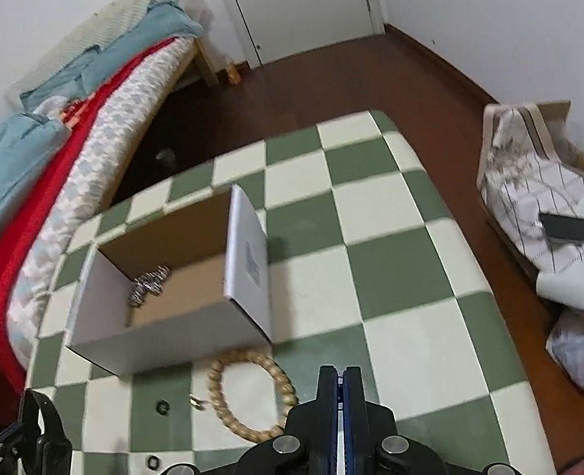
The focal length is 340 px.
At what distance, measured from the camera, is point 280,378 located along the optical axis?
0.234 meters

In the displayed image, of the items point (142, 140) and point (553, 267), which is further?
point (142, 140)

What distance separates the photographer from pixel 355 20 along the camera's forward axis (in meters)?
1.915

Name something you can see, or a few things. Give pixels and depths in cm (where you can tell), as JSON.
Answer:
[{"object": "phone", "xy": [574, 230], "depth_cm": 46.5}, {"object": "watch", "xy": [48, 453]}]

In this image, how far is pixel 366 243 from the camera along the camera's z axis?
0.298 metres

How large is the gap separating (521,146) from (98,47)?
7.629ft

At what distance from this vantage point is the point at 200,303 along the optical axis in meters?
0.315

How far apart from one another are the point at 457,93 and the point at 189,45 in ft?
4.486

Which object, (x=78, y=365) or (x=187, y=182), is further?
(x=187, y=182)

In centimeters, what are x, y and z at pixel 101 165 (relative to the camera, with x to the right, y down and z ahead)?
(-47.1, -19.1, 73.7)

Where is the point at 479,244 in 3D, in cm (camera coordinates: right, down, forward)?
(46.0, 0.7, 75.7)

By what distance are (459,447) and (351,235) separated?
0.202 meters

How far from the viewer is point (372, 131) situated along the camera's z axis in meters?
0.412

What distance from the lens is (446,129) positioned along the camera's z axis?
1.101 metres

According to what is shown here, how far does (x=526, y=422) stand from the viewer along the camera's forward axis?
0.158m

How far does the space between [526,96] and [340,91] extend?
882 mm

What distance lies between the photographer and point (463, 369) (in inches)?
7.82

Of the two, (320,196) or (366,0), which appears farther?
(366,0)
